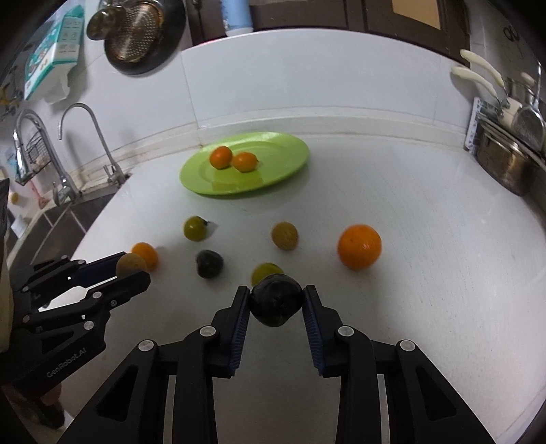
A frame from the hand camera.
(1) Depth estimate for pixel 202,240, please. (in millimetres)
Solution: 233 mm
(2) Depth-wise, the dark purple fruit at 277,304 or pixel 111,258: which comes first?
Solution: the dark purple fruit at 277,304
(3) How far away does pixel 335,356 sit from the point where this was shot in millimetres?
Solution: 65 mm
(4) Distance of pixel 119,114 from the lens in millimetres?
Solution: 372 mm
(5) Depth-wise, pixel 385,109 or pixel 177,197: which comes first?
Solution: pixel 177,197
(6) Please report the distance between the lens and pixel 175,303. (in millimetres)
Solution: 178 mm
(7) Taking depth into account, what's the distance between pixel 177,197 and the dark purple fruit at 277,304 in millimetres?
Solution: 275 mm
